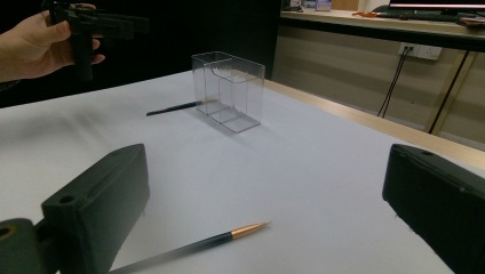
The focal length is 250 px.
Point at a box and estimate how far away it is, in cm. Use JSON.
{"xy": [217, 70], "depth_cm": 41.7}
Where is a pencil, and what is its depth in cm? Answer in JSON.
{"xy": [235, 234], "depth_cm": 23.2}
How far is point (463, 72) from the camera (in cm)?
114.8
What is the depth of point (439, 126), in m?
1.293
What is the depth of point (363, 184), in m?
0.300
